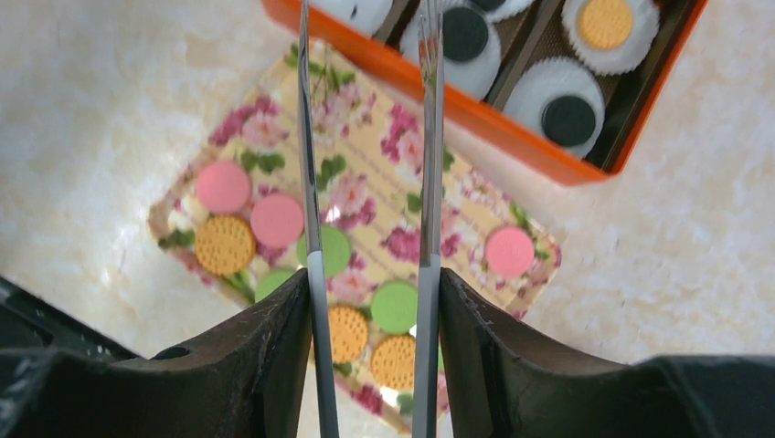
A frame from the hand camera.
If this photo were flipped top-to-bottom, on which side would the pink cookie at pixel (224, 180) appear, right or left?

left

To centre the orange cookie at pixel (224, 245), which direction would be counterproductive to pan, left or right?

right

